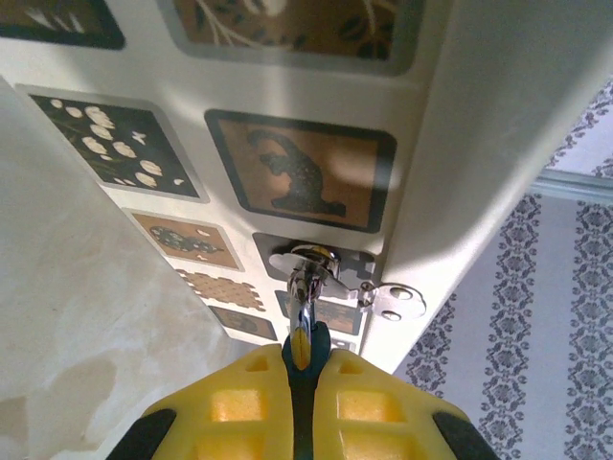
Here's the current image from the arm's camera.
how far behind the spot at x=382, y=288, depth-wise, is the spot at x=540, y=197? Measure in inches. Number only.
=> 26
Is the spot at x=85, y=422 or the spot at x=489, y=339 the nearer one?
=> spot at x=85, y=422
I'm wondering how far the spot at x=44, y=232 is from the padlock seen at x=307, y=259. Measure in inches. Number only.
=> 2
